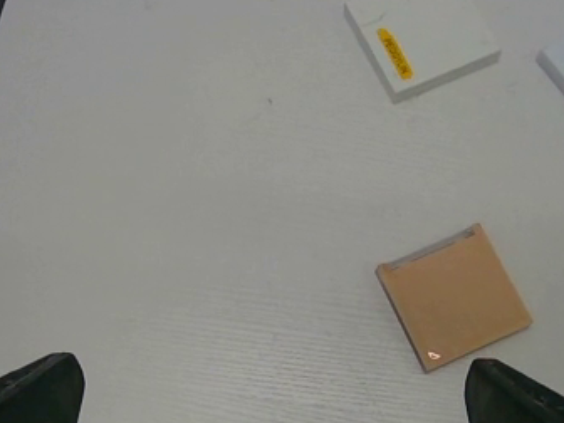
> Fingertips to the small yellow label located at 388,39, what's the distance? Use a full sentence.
Right now, the small yellow label located at 388,39 is 32.5 cm from the gripper tips.
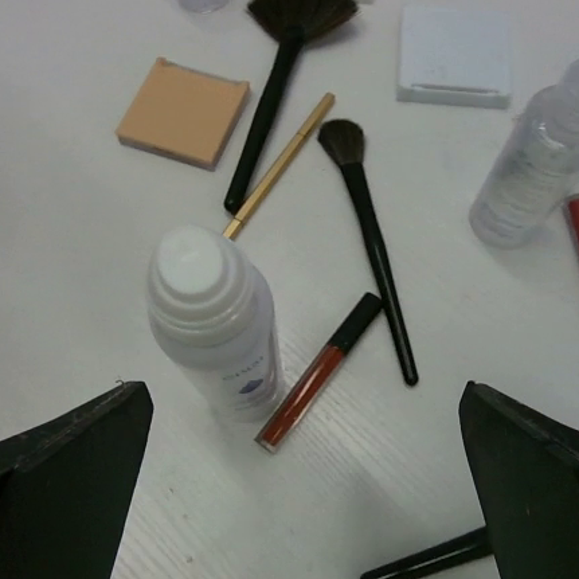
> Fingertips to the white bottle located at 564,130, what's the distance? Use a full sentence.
Right now, the white bottle located at 564,130 is 17.3 cm from the gripper tips.
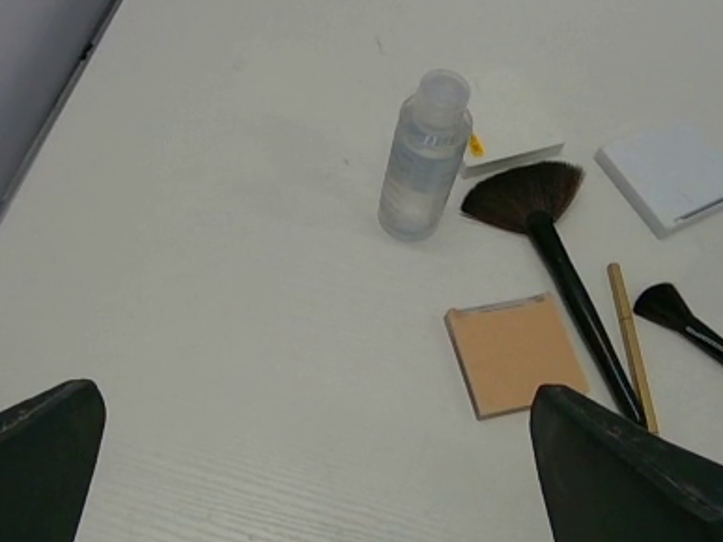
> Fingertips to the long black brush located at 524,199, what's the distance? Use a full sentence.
Right now, the long black brush located at 524,199 is 35.7 cm from the gripper tips.
